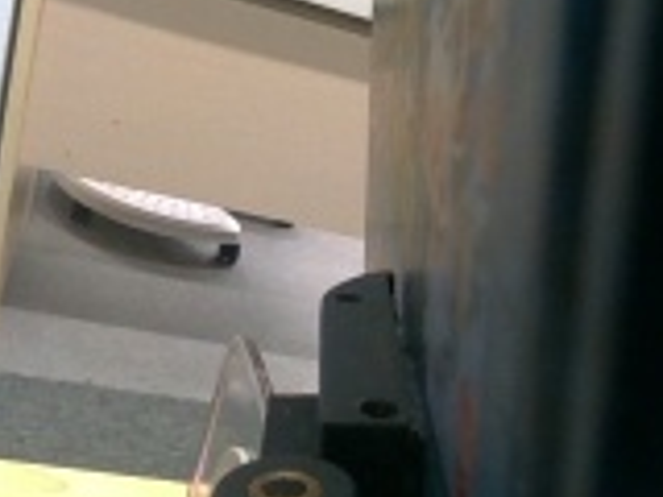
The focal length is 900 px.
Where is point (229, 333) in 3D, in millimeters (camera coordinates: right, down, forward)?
(-194, 164, 1719)

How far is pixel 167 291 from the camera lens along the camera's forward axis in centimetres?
179.4

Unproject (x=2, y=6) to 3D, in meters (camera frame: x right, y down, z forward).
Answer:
(-0.444, -0.326, 1.229)

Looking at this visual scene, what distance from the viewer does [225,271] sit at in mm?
1949

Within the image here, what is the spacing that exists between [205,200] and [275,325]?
43.9cm

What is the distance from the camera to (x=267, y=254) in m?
2.104

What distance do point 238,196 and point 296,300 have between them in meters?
0.528

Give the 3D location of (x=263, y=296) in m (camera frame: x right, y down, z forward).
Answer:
(-0.144, 0.102, 1.896)

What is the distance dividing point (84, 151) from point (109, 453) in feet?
1.496

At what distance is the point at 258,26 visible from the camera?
4.331ft

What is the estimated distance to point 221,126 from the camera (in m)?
1.384

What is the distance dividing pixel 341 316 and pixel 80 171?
1326 mm

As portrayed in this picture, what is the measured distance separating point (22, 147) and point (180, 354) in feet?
1.505

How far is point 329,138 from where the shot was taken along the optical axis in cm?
141.8

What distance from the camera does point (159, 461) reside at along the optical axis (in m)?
1.310

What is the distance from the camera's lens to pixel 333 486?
0.263 feet

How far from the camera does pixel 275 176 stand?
4.710ft

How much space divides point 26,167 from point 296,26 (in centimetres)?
49.3
